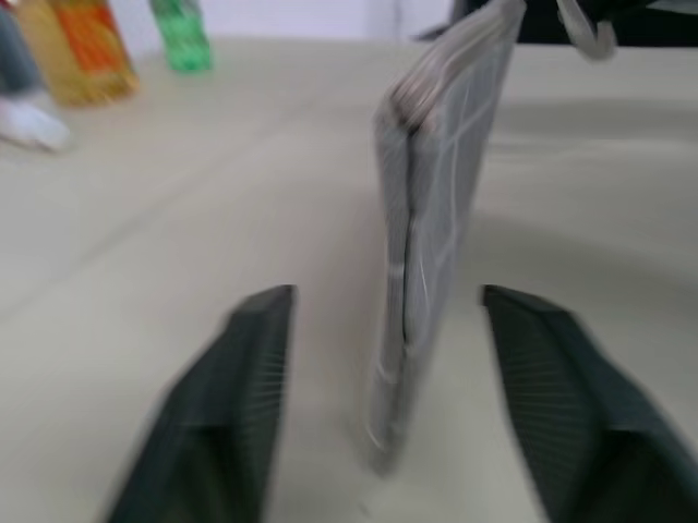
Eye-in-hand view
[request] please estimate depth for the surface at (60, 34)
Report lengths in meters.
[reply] 0.42 meters
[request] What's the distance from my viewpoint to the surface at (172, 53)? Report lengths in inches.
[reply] 21 inches
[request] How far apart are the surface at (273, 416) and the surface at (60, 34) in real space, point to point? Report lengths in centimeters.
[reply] 51 centimeters
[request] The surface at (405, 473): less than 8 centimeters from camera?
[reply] no
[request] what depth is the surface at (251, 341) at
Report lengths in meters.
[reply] 0.07 meters
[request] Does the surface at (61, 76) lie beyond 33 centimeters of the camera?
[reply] yes
